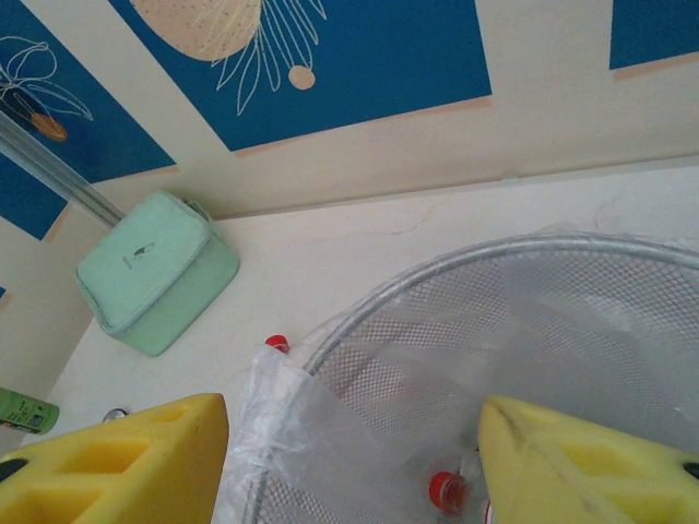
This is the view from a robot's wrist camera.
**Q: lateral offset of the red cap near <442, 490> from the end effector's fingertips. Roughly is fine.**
3 inches right

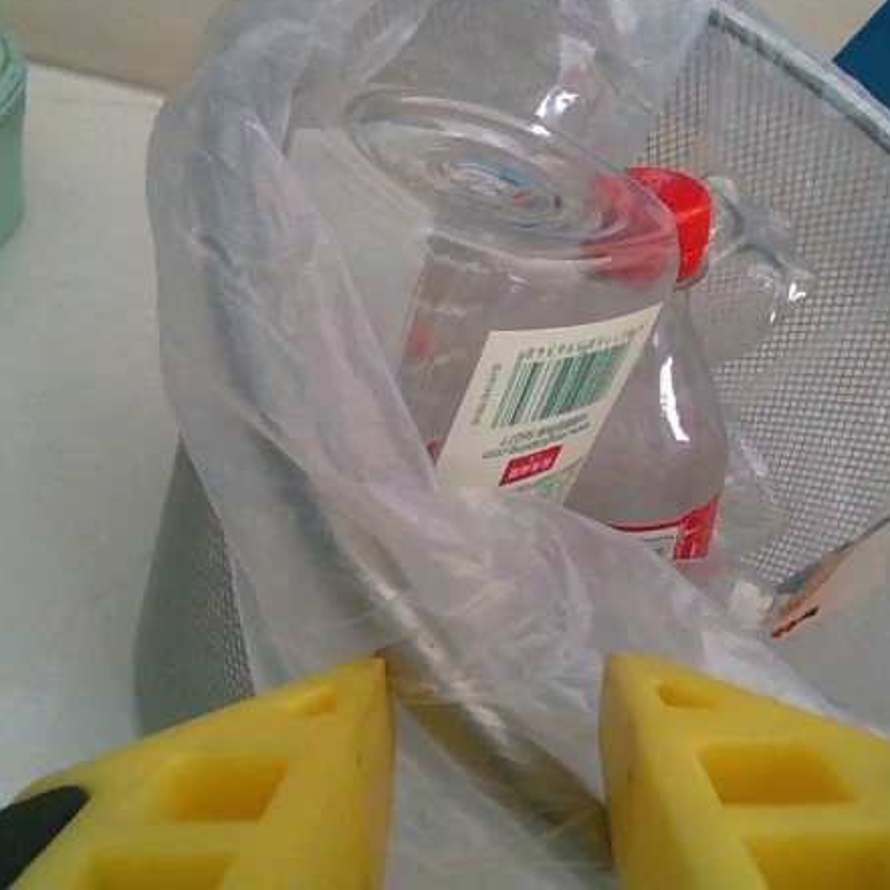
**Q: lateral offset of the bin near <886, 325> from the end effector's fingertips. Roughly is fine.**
5 inches right

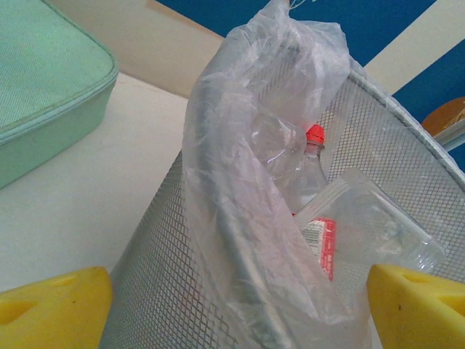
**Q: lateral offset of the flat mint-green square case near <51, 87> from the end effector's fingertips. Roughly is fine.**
8 inches left

